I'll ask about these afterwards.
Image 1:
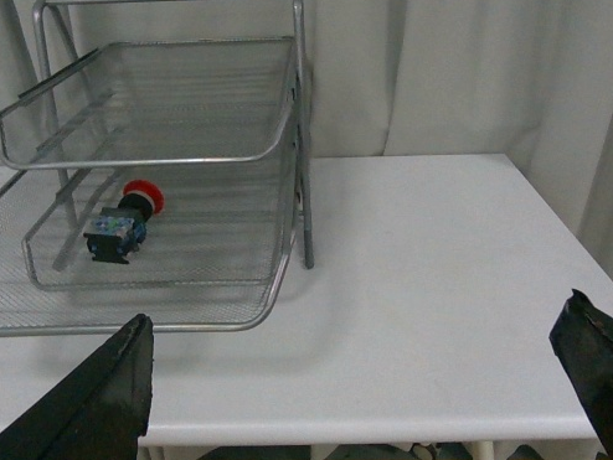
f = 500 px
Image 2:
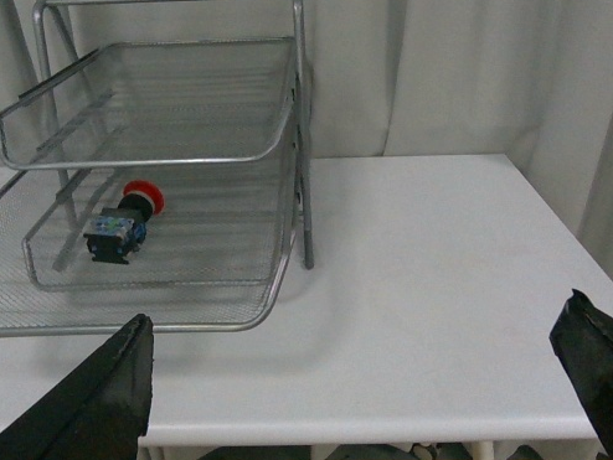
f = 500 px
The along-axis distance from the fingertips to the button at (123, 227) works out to ten inches.
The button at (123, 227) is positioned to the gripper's left.
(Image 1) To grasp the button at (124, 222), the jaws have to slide left.
